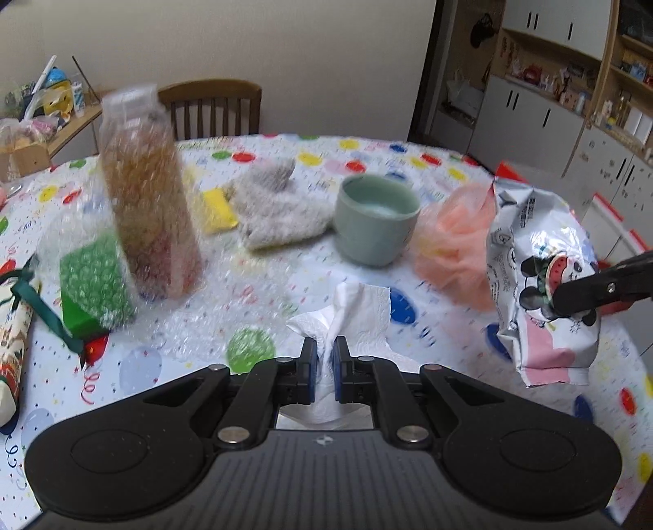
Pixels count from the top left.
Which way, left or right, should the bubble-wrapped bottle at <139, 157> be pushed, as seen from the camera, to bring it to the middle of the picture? right
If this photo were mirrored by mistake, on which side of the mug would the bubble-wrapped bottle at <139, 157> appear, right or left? right
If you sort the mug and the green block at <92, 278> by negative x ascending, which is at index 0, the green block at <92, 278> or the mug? the mug
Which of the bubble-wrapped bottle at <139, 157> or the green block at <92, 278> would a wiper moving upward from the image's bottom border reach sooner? the green block
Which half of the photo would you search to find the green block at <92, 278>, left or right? left
